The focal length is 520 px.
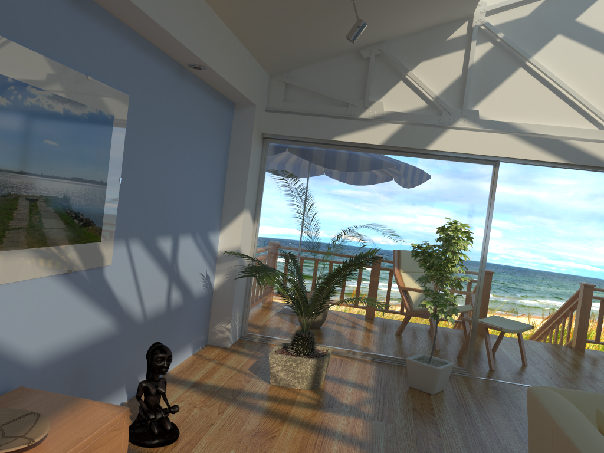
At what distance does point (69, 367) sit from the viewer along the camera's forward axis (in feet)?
8.65

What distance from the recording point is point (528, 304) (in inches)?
428

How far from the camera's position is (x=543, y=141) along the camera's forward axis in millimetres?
4554

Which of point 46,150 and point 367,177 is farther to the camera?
point 367,177

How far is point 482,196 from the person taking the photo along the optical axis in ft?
15.6

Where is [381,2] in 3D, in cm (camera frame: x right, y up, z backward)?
(60, 168, -392)

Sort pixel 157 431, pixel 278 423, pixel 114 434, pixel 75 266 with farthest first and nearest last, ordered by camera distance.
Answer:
pixel 278 423 > pixel 157 431 > pixel 75 266 > pixel 114 434

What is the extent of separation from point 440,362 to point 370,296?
0.93m

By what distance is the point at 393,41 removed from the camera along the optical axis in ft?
15.9

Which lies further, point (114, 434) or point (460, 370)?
point (460, 370)

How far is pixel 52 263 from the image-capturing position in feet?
7.81

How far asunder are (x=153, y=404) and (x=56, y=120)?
158 cm

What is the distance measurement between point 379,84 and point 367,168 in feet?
2.57

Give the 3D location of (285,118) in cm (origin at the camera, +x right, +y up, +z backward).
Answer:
(-15, 102, -492)

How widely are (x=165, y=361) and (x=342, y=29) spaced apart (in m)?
2.95

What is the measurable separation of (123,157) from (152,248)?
73cm

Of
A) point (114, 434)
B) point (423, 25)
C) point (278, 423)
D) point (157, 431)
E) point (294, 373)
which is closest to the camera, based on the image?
point (114, 434)

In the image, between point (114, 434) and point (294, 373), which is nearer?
point (114, 434)

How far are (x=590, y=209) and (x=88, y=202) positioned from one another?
10.4m

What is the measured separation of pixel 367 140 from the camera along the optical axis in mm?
4805

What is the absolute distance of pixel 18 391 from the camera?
2.17 metres

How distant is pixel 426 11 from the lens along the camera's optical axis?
434 centimetres

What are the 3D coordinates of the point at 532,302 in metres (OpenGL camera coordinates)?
(4.78, -1.57, -10.84)
